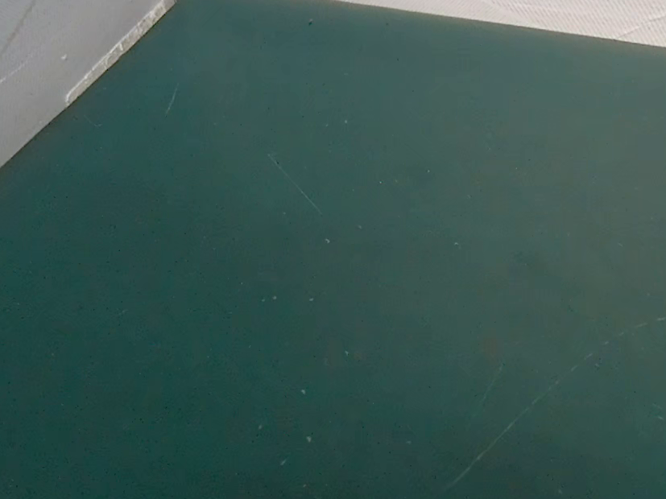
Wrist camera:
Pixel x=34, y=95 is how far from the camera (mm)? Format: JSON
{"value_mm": 356}
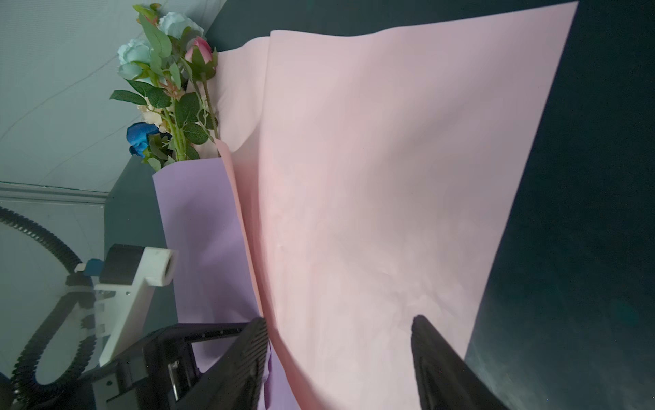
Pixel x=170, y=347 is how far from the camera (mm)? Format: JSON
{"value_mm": 188}
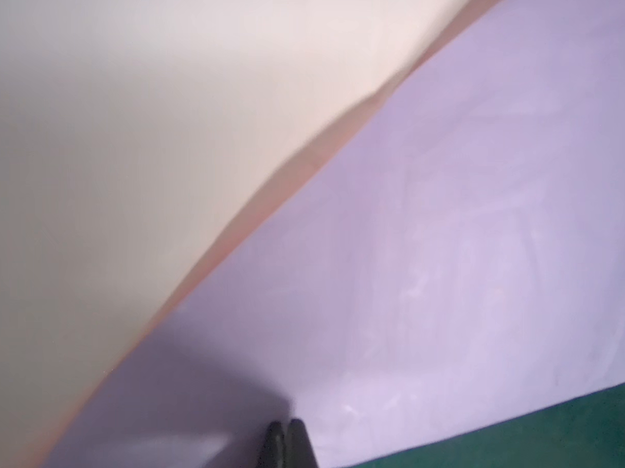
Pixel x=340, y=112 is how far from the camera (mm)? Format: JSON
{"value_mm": 69}
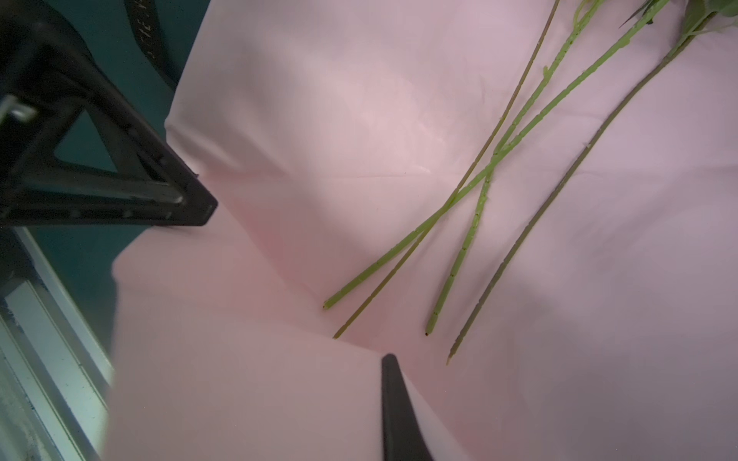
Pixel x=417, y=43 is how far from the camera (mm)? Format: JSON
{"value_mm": 242}
